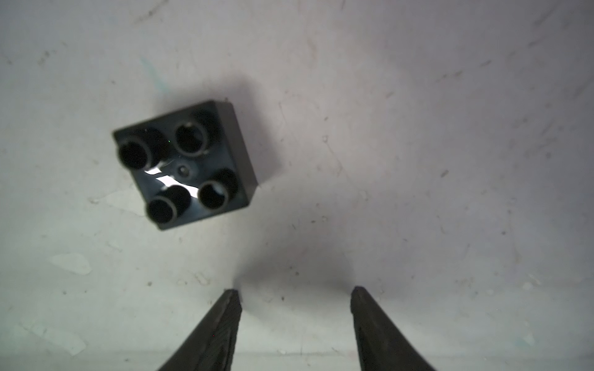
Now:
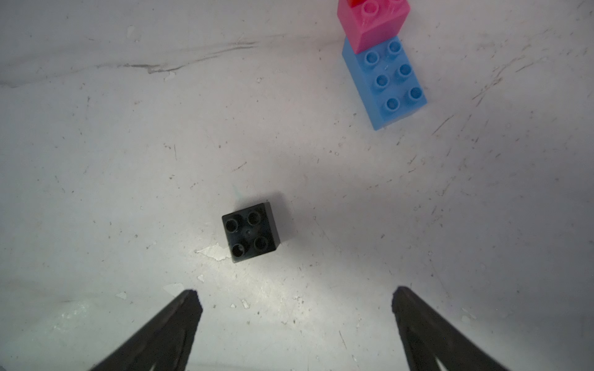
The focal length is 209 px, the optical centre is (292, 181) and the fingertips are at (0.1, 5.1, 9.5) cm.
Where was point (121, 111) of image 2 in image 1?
out of view
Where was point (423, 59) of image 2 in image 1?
out of view
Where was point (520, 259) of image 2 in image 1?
out of view
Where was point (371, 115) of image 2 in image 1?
out of view
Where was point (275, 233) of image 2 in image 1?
[246, 168]
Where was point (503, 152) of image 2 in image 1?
out of view
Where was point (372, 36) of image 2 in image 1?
out of view
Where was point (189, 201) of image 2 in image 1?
[46, 95]
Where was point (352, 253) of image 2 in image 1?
[386, 201]
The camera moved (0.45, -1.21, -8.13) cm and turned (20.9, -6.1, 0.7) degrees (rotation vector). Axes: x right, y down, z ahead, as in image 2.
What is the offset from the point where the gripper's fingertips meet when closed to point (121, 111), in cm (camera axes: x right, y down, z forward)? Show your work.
Match in image 1: out of view, so can't triangulate
Estimated depth: about 18.0 cm
Right of the camera: about -14.8 cm
Down from the camera: about -5.7 cm
From the fingertips = (right, down, depth) - fingertips = (-14.8, -5.7, 18.0) - (0.1, 5.1, 9.5) = (-14.9, -10.8, 8.5) cm
Is that point where the fingertips would close? no
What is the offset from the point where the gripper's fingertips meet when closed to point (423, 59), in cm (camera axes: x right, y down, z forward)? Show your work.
Match in image 1: out of view, so can't triangulate
Estimated depth: about 16.3 cm
Right of the camera: about 10.2 cm
Down from the camera: about -8.9 cm
From the fingertips = (right, down, depth) - fingertips = (10.2, -8.9, 16.3) - (0.1, 5.1, 9.5) = (10.1, -14.0, 6.8) cm
Is that point where the fingertips would close? no
